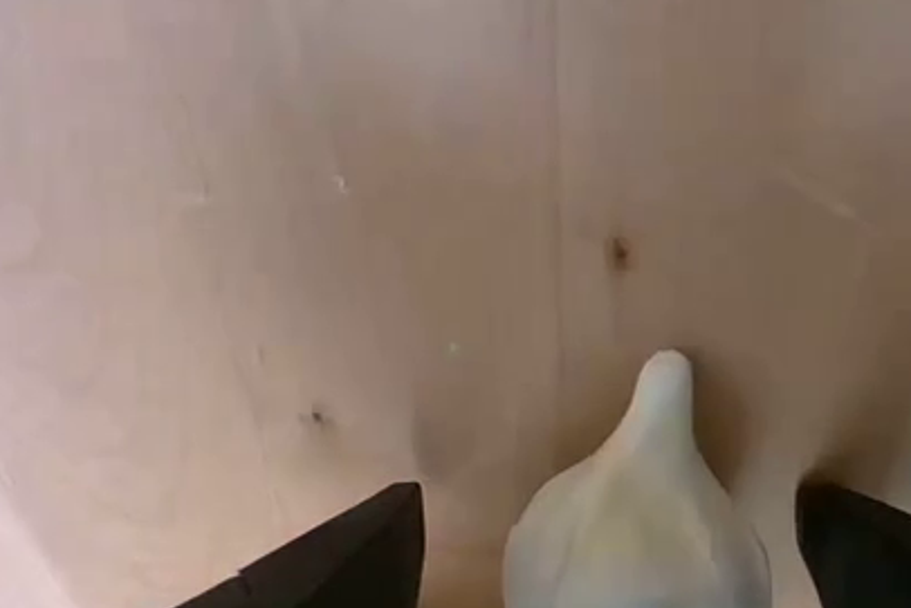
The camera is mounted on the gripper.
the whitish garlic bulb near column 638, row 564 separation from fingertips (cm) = 2.4
